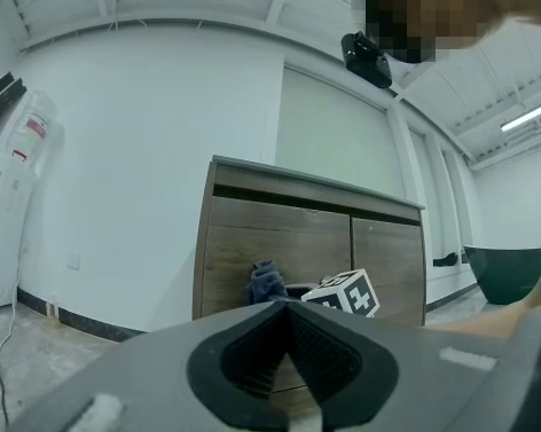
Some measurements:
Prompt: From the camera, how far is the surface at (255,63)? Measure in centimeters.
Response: 122.0 centimeters

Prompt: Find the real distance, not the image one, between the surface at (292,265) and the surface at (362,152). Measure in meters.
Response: 1.605 meters

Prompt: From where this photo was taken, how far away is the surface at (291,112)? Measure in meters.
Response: 1.387 meters

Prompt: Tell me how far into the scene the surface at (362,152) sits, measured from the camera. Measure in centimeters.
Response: 151.8 centimeters

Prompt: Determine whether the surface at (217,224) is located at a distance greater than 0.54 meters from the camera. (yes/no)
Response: no

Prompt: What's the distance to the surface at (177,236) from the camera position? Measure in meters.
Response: 0.821 meters

